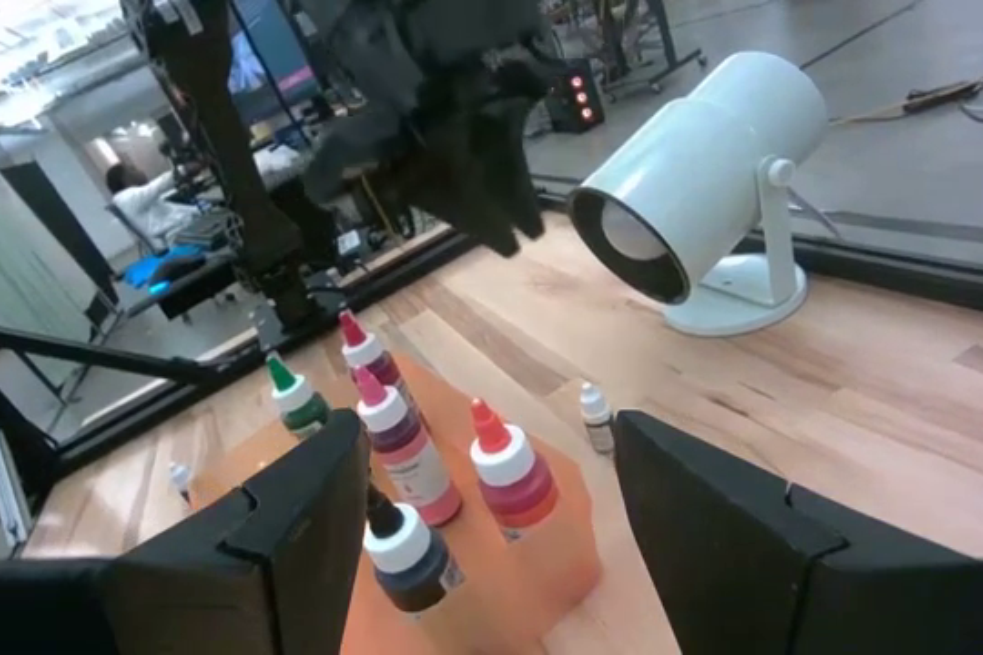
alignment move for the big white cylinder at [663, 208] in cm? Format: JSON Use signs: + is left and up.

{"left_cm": -12.6, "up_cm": 0.1}

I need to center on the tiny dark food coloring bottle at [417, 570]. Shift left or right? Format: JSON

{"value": "left"}

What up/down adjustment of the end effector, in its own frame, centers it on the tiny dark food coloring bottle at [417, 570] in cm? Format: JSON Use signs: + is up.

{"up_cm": -12.6}

